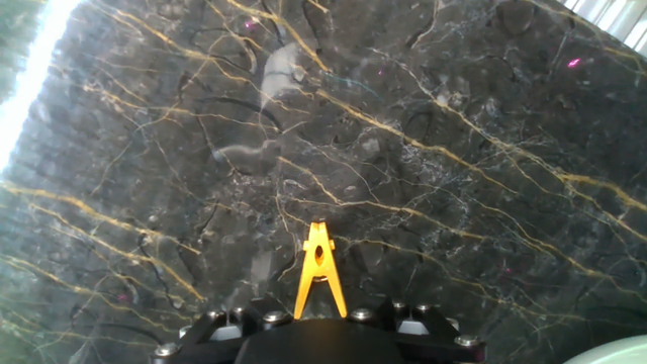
Relative to the camera, the surface at x=66, y=213 sits at a depth of 0.248 m.
Measured in 3D, the distance from the surface at x=66, y=213 to the surface at x=335, y=58 is 0.166 m.
Looking through the camera, the surface at x=73, y=206 is about 0.247 m away.
Along the camera's viewing axis, the surface at x=345, y=192 is 0.251 m out.
The surface at x=547, y=175 has a depth from the camera of 0.252 m.
